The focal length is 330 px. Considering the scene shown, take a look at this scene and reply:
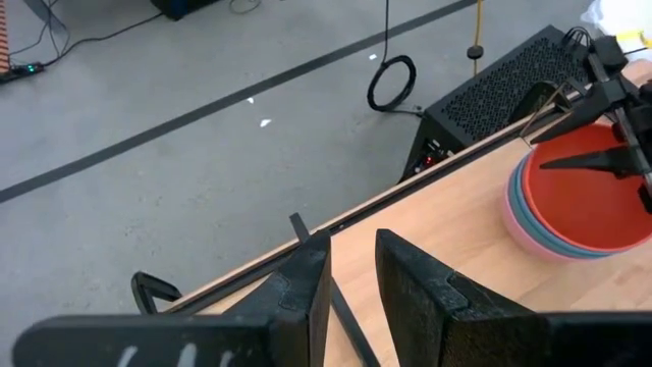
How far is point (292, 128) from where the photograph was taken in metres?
1.642

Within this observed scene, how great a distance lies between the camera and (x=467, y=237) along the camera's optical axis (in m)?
0.485

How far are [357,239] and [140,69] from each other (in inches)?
75.00

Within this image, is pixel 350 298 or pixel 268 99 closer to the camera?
pixel 350 298

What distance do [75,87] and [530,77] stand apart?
2.172 meters

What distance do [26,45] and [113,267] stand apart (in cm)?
157.5

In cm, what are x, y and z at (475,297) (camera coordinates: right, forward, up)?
(2.7, 6.1, -2.1)

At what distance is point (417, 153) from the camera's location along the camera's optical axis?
111.6cm

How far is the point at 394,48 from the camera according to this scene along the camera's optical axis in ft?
6.140

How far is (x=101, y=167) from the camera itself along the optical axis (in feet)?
5.160

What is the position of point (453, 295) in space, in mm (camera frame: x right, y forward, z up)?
(24, 62, -20)

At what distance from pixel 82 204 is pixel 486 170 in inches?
66.35

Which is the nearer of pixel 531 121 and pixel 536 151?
pixel 536 151

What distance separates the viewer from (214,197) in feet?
4.890

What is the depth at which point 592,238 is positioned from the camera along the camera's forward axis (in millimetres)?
393

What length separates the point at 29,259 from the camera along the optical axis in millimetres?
1383

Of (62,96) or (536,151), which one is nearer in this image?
(536,151)
